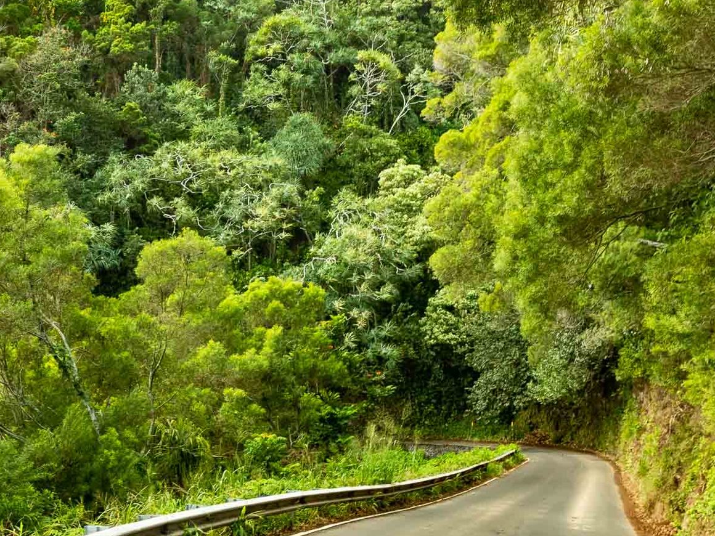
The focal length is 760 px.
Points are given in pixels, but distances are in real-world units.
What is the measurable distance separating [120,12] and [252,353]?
38.0 metres

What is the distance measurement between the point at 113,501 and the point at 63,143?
37548mm

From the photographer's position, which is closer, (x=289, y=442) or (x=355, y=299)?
(x=289, y=442)

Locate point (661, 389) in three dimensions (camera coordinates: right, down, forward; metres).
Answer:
(9.10, 3.82, 25.38)

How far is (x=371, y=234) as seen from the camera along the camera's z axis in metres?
38.9

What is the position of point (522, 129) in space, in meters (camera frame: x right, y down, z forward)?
(2.73, -2.37, 14.22)

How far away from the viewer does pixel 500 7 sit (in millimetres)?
11341

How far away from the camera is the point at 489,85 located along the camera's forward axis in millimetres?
24644

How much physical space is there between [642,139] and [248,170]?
115 feet

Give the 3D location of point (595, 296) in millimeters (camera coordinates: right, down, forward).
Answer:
(4243, 565, 15122)

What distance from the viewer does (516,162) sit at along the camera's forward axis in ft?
46.2

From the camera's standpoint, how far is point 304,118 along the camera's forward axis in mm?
49976

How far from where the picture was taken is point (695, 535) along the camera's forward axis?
14004mm

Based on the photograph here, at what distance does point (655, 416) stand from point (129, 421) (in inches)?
653

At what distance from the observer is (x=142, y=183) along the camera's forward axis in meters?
42.5

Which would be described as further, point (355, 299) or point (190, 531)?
point (355, 299)

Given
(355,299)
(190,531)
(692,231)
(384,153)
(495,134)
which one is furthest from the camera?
(384,153)

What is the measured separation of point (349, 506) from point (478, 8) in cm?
929

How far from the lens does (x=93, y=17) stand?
187ft

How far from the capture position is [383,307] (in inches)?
1604

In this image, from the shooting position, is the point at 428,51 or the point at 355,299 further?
the point at 428,51

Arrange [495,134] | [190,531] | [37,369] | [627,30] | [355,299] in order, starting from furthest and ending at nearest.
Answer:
[355,299] → [495,134] → [37,369] → [627,30] → [190,531]

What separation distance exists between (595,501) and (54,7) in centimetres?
4815
